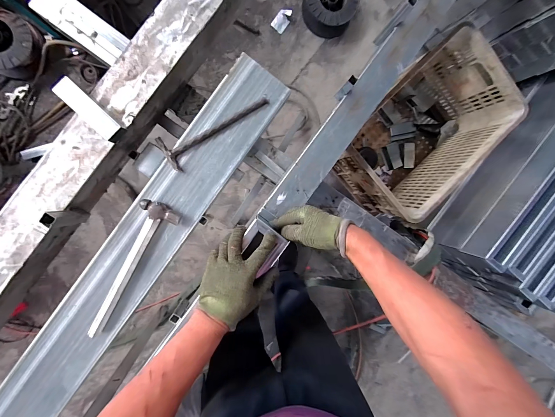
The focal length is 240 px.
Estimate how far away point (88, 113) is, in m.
0.47
